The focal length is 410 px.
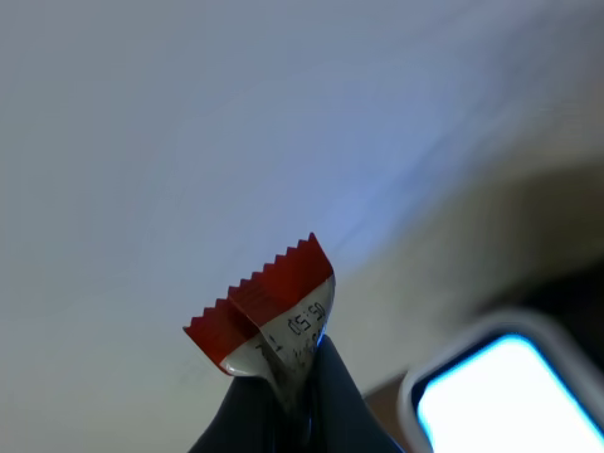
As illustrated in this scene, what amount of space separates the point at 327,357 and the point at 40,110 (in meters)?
0.16

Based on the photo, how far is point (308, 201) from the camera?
0.20m

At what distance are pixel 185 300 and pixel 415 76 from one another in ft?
0.58

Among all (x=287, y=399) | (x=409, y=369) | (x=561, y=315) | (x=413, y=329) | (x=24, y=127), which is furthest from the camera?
(x=409, y=369)

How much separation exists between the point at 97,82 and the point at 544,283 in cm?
26.7

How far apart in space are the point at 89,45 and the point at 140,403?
0.29m

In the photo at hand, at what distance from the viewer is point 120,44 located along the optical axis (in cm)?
14.5

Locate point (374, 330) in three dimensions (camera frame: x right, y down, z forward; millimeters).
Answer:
(49, 71, 281)

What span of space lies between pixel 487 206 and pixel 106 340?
0.25 meters

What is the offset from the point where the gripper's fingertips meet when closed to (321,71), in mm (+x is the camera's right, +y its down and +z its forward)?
(12, -93, 58)

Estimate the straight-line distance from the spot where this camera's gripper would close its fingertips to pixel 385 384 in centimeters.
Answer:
26.6

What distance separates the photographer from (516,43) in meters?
0.15

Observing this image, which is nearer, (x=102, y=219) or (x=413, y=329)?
(x=102, y=219)

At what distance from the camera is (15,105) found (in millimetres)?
159

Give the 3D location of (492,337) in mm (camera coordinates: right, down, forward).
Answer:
(85, 50, 186)

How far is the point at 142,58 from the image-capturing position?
0.15 meters

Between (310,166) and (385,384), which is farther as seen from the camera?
(385,384)

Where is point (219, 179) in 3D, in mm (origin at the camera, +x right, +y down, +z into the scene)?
(-38, -22, 185)

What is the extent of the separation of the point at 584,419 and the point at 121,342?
0.26 m

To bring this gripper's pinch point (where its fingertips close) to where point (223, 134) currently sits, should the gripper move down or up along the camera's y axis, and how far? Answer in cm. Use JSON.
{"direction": "up", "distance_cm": 7.3}

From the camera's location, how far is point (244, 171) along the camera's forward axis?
18.2 centimetres

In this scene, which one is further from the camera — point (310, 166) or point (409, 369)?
point (409, 369)

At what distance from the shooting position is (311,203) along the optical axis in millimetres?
199

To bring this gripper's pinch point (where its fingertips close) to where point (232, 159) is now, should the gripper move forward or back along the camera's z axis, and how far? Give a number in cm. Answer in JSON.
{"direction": "forward", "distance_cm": 8.3}

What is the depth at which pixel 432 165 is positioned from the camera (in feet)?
0.62

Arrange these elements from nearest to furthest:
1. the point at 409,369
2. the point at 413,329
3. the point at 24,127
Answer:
the point at 24,127 → the point at 413,329 → the point at 409,369

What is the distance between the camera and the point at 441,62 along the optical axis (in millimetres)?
155
